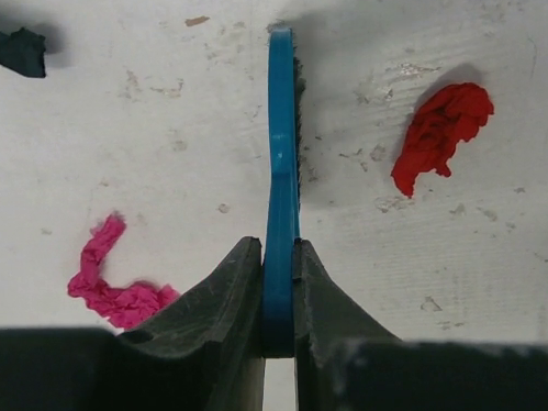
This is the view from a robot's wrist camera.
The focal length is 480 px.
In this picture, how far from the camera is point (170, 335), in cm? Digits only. 7.3
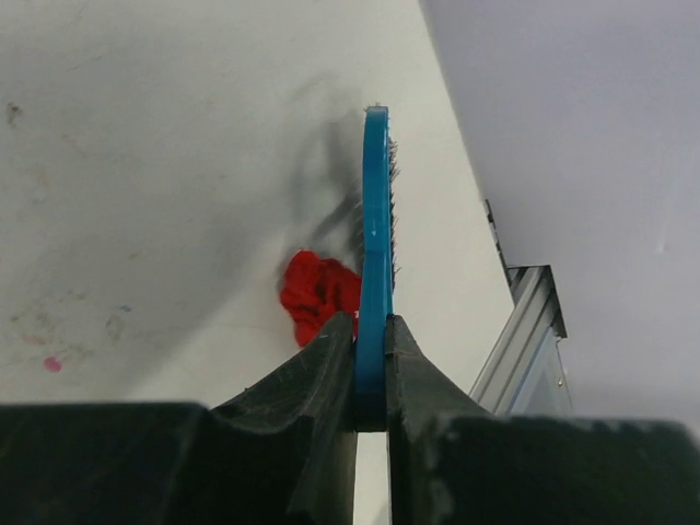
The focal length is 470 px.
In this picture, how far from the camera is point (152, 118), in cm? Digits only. 17.1
